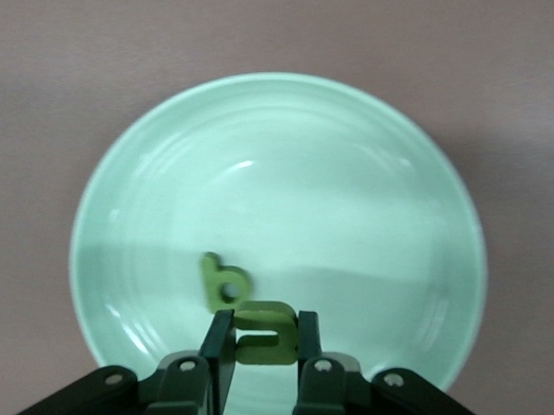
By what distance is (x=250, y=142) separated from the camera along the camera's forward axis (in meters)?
0.208

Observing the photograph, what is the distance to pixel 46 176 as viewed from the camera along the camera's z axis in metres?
0.225

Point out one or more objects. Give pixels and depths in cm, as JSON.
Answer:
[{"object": "glossy green plate", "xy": [139, 201], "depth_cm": 21.5}, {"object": "matte olive-green foam letter", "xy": [265, 329], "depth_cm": 15.3}]

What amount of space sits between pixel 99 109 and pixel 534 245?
0.239m

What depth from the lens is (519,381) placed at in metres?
0.227

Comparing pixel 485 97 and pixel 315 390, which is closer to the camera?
pixel 315 390

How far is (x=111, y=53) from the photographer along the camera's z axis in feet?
0.687

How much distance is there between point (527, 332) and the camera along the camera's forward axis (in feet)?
0.725

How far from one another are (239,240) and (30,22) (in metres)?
0.154

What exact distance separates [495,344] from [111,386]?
0.661 ft

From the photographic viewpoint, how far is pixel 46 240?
0.760ft

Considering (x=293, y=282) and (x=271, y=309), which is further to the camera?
(x=293, y=282)

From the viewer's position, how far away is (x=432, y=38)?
0.196 m

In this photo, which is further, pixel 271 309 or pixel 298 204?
pixel 298 204

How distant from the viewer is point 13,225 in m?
0.232

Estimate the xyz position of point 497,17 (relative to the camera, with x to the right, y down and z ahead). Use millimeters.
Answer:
(107, -92, 192)

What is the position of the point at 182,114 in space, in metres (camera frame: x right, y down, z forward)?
(-0.044, -0.044, 0.193)

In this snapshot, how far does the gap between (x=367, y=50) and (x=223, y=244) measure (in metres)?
0.124
